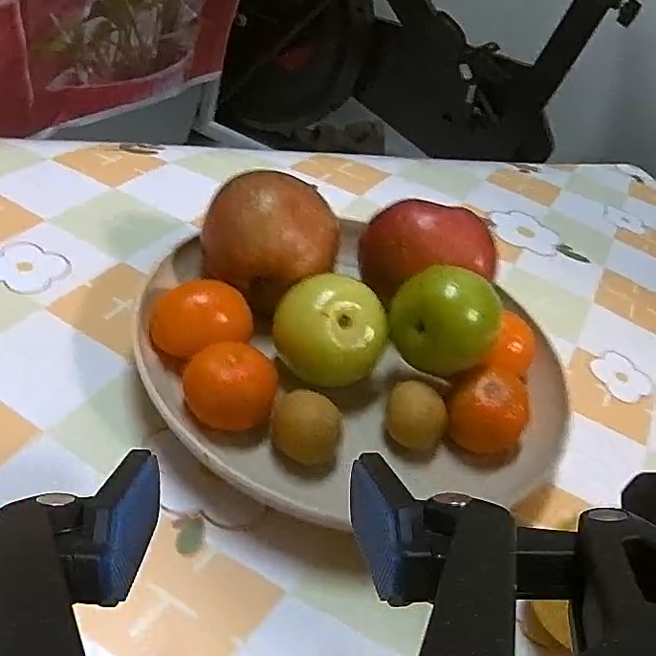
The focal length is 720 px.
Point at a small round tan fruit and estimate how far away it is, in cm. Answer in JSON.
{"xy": [304, 423], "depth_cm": 26.2}
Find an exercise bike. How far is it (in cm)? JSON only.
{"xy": [310, 43], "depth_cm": 133.4}
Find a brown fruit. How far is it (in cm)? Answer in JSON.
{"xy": [267, 229], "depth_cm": 30.7}
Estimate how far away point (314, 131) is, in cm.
152.1
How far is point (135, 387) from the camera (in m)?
0.295
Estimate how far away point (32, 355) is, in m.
0.298
